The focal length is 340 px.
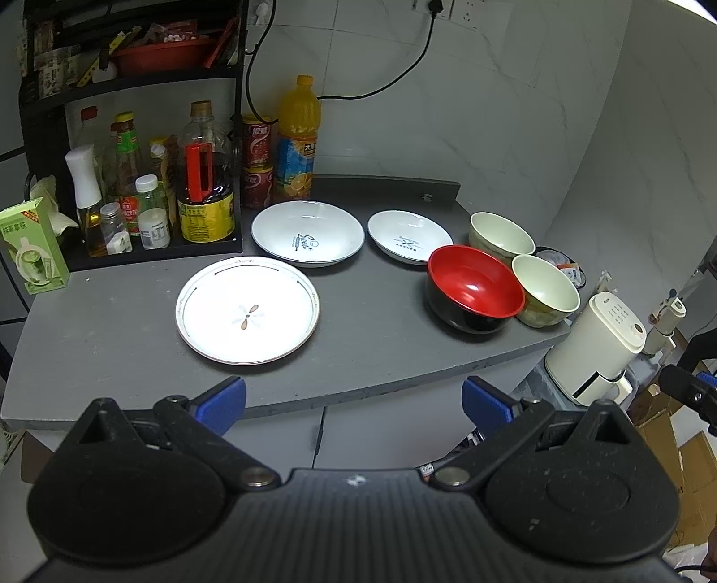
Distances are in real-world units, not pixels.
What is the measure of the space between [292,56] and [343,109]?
0.530 feet

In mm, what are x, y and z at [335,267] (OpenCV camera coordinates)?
(-33, -55, 563)

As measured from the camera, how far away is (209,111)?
1.350 ft

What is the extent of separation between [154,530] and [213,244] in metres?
0.535

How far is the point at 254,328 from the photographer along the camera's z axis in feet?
1.424

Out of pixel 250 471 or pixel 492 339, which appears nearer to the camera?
pixel 250 471

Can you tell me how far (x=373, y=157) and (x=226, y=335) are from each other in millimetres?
528

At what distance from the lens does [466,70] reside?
0.610 metres

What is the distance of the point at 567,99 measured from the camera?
71.7 centimetres

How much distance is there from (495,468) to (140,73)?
56.6cm

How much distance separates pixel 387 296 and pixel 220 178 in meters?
0.327

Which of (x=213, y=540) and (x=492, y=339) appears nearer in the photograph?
(x=213, y=540)

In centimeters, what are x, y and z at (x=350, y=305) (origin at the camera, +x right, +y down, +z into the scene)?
(-0.7, 0.7, 50.4)

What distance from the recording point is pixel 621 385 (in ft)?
2.071

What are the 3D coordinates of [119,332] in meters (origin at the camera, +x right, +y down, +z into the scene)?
(-0.333, 0.045, 0.386)

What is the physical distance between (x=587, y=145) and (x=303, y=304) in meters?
1.117

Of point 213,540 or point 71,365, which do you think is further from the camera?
point 71,365

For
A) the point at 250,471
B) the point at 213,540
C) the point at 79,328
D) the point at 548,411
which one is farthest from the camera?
the point at 79,328

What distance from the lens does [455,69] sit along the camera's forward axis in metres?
0.602

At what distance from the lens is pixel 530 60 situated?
0.610 metres

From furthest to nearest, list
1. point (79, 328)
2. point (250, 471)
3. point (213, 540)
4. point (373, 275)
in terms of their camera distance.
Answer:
point (373, 275) > point (79, 328) > point (250, 471) > point (213, 540)

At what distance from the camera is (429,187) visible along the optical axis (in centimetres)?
81.3

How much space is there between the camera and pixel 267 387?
383 millimetres
